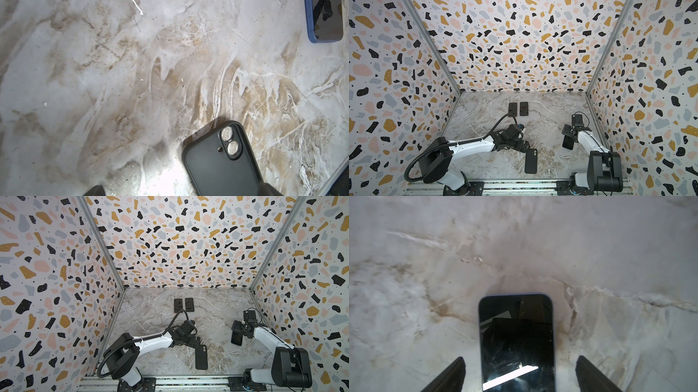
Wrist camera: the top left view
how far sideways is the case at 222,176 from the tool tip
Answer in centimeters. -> Around 4.7 cm right.
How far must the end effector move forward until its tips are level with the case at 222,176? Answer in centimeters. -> The case at 222,176 is 6.0 cm ahead.
